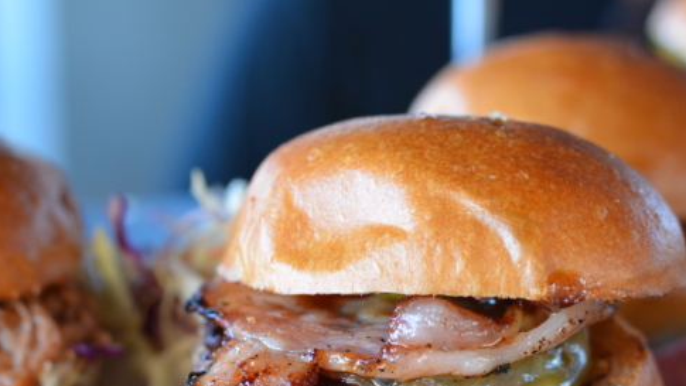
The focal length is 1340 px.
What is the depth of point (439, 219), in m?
0.21
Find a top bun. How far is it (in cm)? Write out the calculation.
Position in the image: (453, 214)
Edges: (241, 209), (678, 222)
Size in the image = √((678 - 241)² + (222 - 209)²) = 437 px
True size ≈ 7.1 cm
Depth = focal length · true size / size in the image = 1340 · 7.1 / 437 = 21.8 cm
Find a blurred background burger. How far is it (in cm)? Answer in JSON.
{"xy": [641, 136], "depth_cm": 30.1}
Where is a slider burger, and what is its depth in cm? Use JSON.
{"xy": [433, 337], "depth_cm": 21.4}
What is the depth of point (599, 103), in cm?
30.6
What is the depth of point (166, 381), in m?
0.30
